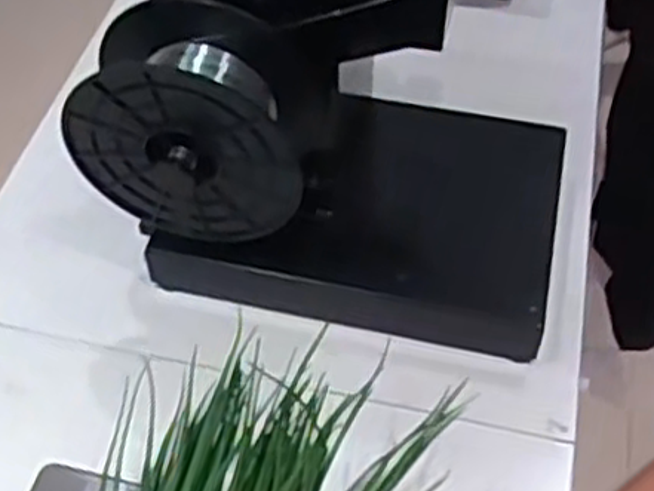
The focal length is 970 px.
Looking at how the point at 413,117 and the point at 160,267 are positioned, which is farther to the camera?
the point at 413,117

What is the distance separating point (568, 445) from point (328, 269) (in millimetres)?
249

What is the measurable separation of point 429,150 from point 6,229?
0.418 metres

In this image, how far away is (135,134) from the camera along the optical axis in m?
0.751

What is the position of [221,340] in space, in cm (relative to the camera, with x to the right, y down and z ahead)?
(-9.6, 8.6, 89.1)

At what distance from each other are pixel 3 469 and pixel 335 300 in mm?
312

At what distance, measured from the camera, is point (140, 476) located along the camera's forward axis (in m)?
0.640

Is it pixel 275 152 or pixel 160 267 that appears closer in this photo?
pixel 275 152

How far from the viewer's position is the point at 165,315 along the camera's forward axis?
2.981ft

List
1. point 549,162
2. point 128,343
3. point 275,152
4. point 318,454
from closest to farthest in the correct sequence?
point 318,454
point 275,152
point 128,343
point 549,162

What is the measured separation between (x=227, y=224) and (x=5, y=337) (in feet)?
0.766

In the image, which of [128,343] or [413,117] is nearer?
[128,343]

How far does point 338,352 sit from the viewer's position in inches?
33.24

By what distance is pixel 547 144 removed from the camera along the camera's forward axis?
3.262 ft

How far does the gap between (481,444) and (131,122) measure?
391 millimetres

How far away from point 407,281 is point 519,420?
15.2cm

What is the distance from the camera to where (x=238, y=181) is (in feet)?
2.531

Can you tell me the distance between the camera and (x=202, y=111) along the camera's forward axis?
709 millimetres

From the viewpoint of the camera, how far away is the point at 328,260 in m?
0.877

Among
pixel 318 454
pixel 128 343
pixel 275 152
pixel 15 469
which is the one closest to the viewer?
pixel 318 454

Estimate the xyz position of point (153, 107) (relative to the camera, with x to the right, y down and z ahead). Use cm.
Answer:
(-12.9, -10.3, 71.7)

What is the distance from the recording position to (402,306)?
0.855m

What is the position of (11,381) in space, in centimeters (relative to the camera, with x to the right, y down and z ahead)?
(-27.6, 11.9, 85.1)
